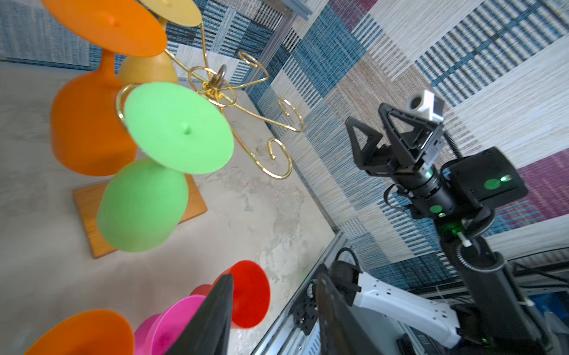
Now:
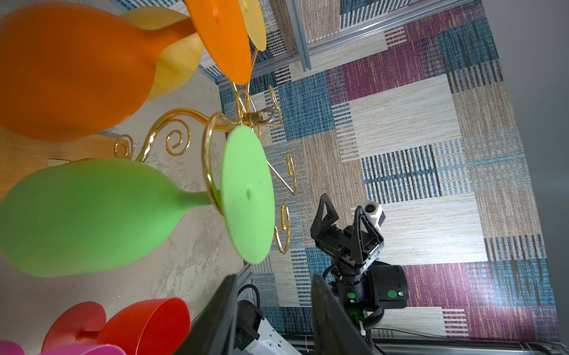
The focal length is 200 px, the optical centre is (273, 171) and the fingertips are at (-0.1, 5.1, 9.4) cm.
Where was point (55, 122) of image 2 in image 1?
[99, 157]
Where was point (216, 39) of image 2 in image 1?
[120, 38]
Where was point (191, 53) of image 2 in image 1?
[161, 69]
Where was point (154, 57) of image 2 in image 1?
[109, 80]
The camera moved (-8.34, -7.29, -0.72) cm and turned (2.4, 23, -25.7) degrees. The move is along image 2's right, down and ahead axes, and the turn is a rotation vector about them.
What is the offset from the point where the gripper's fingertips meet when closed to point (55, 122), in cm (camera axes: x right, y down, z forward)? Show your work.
Match in image 1: (99, 157)
Lens distortion: small
Corrected for the turn = (99, 157) rotated by (-2.4, -23, 25.7) degrees = (-80, 12)
Disparity in x = -80 − 55 = -135 px
Pixels from centre = -80 − 273 = -353 px
Depth = (focal length × move right − pixels from centre × move ahead) ÷ disparity = (200 × (-8.34) − (-353) × (-0.72)) ÷ (-135) = (-1668 − 254.16) ÷ (-135) = -1922.16 ÷ (-135) = 14.2 cm
Right of the camera ≈ -15.5 cm
Down from the camera ≈ -3.2 cm
From the fingertips = (right, down, depth) − fingertips = (-15.5, -3.2, 14.2) − (-0.1, 5.1, 9.4) = (-15.4, -8.3, 4.8) cm
Between the fingers? no
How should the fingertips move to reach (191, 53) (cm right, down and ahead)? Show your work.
Match in image 1: (161, 69)
Lens distortion: small
Corrected for the turn = (161, 69) rotated by (-2.4, -23, 25.7) degrees = (109, -21)
Disparity in x = 109 − 191 = -82 px
Pixels from centre = 109 − 273 = -164 px
Depth = (focal length × move right − pixels from centre × move ahead) ÷ disparity = (200 × (-8.34) − (-164) × (-0.72)) ÷ (-82) = (-1668 − 118.08) ÷ (-82) = -1786.08 ÷ (-82) = 21.8 cm
Right of the camera ≈ -8.9 cm
Down from the camera ≈ -12.1 cm
From the fingertips = (right, down, depth) − fingertips = (-8.9, -12.1, 21.8) − (-0.1, 5.1, 9.4) = (-8.8, -17.2, 12.4) cm
Between the fingers? no
